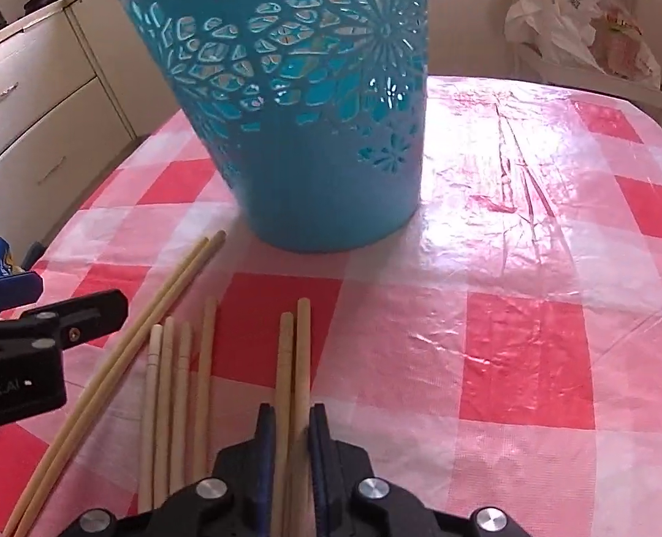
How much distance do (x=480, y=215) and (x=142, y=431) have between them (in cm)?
19.0

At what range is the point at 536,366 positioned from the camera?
0.415ft

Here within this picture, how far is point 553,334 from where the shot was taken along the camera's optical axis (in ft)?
0.440

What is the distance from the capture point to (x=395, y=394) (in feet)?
0.426

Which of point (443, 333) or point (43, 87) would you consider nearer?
point (443, 333)

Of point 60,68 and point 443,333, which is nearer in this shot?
point 443,333

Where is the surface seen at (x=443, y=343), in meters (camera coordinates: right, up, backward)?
(0.044, -0.028, -0.141)

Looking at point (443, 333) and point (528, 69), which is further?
point (528, 69)

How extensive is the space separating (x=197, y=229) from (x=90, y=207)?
0.133 metres

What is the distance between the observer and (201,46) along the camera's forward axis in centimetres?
10.5

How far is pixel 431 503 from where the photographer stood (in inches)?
3.94

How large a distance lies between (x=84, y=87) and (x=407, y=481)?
60.02 inches

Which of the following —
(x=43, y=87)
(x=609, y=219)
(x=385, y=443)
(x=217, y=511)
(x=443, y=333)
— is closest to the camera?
(x=217, y=511)

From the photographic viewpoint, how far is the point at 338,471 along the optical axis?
0.263 ft

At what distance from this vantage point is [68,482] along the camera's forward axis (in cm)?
11.5

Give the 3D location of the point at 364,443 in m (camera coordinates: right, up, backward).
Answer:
(0.012, -0.059, -0.119)

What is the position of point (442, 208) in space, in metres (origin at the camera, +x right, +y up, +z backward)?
(0.059, 0.033, -0.194)

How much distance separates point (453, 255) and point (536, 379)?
69mm

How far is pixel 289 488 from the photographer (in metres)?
0.107

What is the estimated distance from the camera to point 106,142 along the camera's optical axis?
4.001 feet

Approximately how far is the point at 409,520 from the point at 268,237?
0.496ft

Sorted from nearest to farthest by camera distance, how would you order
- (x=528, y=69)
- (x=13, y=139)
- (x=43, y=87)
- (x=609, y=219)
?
(x=609, y=219)
(x=528, y=69)
(x=13, y=139)
(x=43, y=87)

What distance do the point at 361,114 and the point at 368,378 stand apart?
0.098 metres
